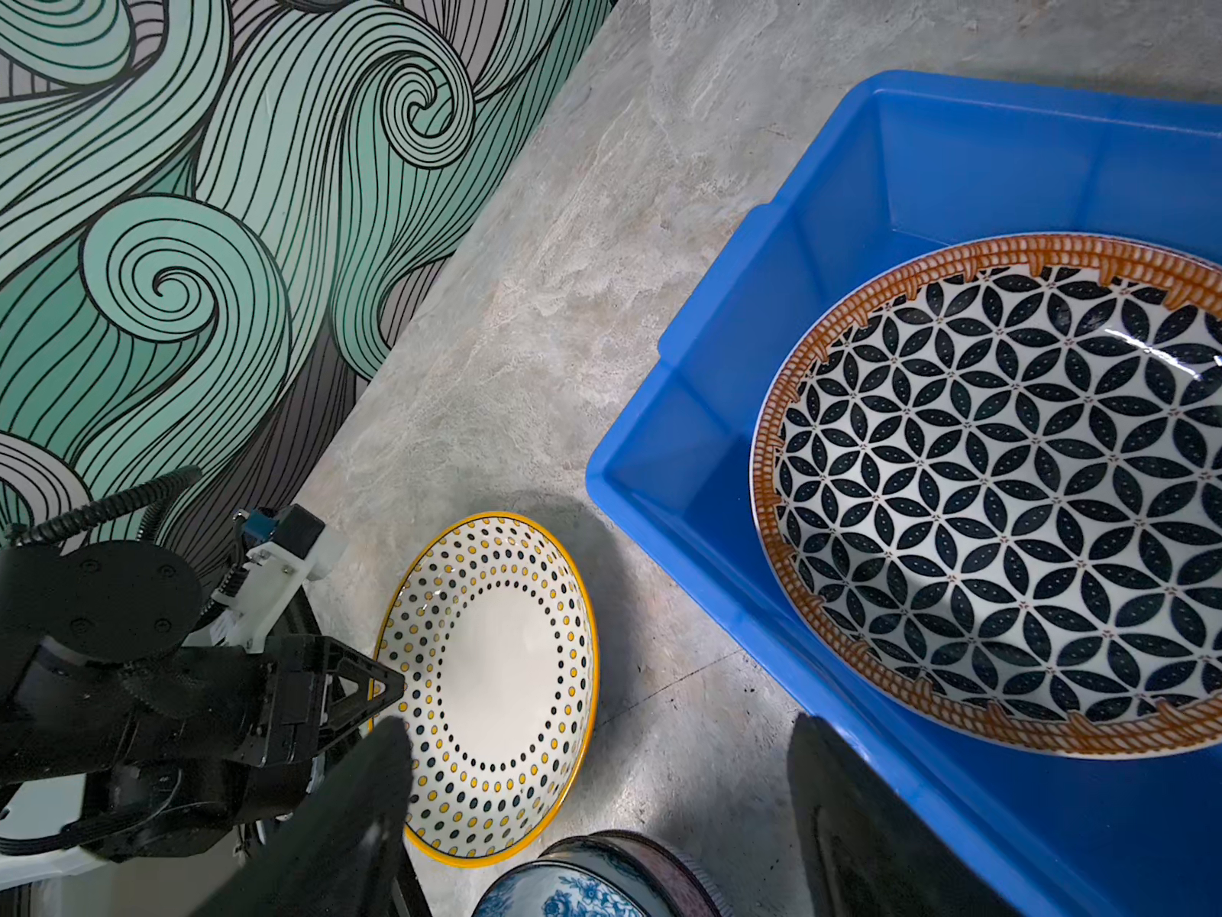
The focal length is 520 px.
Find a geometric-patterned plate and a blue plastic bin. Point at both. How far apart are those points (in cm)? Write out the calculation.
Geometric-patterned plate: at (1030, 444), depth ≈ 23.5 cm
Blue plastic bin: at (939, 160), depth ≈ 25.6 cm
Gap in the image plane ≈ 13.5 cm
Depth gap = 25.6 - 23.5 = 2.1 cm
Total distance = √(gap in the image plane² + depth gap²) = √(13.5² + 2.1²) = 13.7 cm
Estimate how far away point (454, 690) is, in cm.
38.7
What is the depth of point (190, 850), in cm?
33.7
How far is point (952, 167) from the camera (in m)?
0.254
